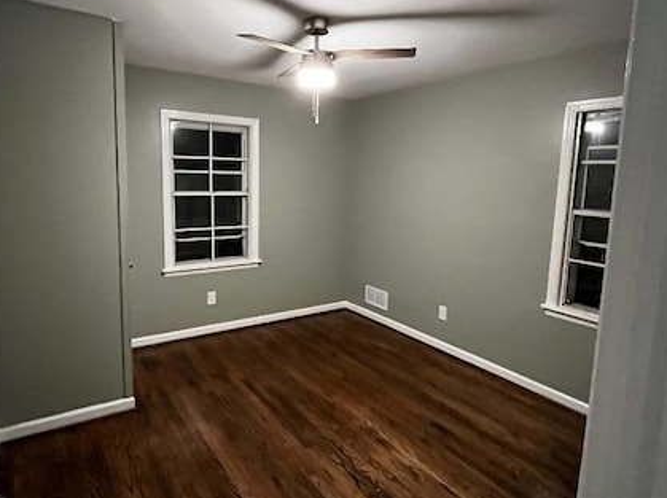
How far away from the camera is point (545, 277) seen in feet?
9.86

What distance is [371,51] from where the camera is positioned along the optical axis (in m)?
2.09

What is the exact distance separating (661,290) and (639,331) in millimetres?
49

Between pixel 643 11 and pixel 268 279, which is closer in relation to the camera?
pixel 643 11

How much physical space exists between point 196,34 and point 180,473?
8.29ft

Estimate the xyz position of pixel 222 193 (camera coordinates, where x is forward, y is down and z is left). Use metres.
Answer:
(3.84, -0.55, 1.09)

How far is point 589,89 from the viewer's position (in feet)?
8.65

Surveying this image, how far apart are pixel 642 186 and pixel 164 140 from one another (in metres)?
3.57

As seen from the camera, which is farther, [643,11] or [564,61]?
[564,61]

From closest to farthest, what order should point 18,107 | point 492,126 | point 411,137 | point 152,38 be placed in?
1. point 18,107
2. point 152,38
3. point 492,126
4. point 411,137

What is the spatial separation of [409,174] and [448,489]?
2.65m

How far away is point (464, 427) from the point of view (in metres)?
2.63

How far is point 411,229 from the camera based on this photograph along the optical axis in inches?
156

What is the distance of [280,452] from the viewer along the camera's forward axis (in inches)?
90.3

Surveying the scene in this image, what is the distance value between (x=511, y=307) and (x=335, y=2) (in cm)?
252

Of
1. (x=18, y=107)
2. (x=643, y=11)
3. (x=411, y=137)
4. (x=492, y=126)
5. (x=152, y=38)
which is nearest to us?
(x=643, y=11)

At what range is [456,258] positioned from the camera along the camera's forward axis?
11.8 feet

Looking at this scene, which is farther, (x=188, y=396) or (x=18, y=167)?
(x=188, y=396)

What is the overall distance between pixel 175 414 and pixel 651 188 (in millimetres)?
2804

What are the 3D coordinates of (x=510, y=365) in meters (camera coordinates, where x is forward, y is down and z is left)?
(3.26, 0.90, -1.38)

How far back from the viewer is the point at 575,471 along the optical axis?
2276 mm

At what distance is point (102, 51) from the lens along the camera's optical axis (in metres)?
2.19

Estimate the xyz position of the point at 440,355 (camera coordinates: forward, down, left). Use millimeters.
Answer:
(3690, 942, -946)
